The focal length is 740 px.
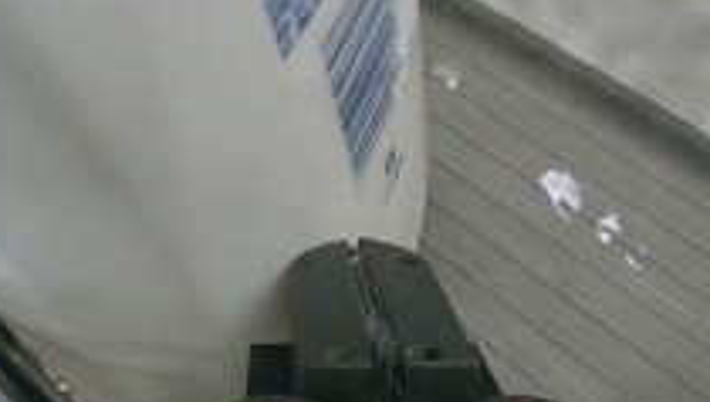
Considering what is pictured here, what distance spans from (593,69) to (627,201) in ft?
0.13

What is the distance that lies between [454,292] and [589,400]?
0.04 m

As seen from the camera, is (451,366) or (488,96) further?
(488,96)

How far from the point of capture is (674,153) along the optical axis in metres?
0.19

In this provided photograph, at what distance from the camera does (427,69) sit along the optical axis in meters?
0.20

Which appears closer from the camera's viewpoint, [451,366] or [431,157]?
[451,366]

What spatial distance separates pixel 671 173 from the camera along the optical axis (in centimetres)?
18.5

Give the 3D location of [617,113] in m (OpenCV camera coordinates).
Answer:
(0.065, -0.022, 0.193)

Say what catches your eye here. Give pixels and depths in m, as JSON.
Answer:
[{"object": "bin floor", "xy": [671, 312], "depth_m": 0.166}]

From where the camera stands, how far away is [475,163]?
0.18m

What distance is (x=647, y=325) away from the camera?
16.4 cm

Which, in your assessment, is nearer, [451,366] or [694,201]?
[451,366]

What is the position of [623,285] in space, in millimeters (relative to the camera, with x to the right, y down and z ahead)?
(60, 19, 169)

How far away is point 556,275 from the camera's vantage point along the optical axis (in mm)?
170

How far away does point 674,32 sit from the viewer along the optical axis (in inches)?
7.06

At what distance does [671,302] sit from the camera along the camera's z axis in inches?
6.59

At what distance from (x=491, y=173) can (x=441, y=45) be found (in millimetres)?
42

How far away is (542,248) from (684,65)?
0.183 ft
